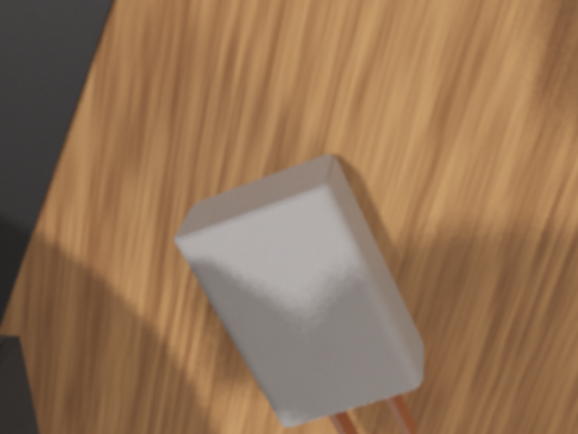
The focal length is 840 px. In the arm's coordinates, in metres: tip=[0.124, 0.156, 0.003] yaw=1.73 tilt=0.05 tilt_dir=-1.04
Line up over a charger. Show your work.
Charger: pixel (306, 296)
Spot straight below the gripper: (394, 198)
Gap right in the picture ≈ -0.016 m
Gap up in the picture ≈ -0.013 m
Picture right, in the arm's axes = (cos(yaw), sin(yaw)) = (cos(1.73), sin(1.73)) = (-0.159, 0.987)
Picture up, in the arm's axes = (-sin(yaw), cos(yaw)) = (-0.987, -0.159)
Move = gap right × picture right + gap up × picture up = -0.016 × (-0.159, 0.987) + (-0.013) × (-0.987, -0.159) = (0.015, -0.014) m
New position = tip + move = (0.124, 0.156) + (0.015, -0.014) = (0.139, 0.142) m
Length of the move = √(0.015² + (-0.014)²) = 0.021 m
Lined up before the move (within 0.02 m)? 0.021 ≥ 0.02, so no
